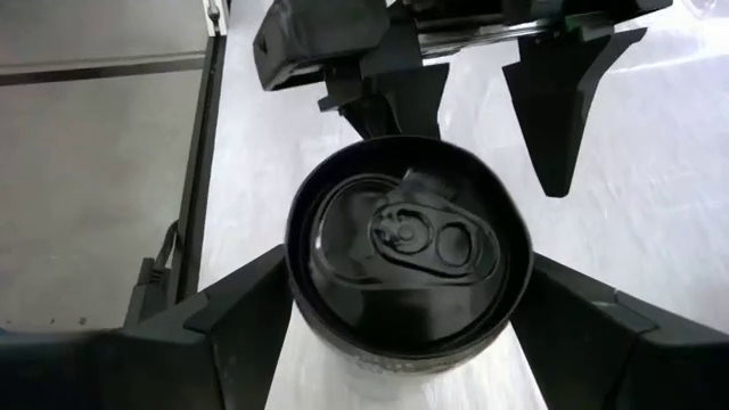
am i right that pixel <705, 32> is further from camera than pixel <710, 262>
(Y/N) Y
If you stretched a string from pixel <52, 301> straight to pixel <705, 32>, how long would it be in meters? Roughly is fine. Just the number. 1.52
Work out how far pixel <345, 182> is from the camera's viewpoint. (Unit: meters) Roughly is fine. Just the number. 0.10
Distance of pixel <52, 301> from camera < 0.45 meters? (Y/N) N
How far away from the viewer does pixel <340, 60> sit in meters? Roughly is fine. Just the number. 0.12
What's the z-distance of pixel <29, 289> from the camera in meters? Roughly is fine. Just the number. 1.12
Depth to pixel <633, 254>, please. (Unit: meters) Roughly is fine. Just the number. 0.25
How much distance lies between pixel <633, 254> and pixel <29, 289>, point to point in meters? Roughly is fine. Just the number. 1.49
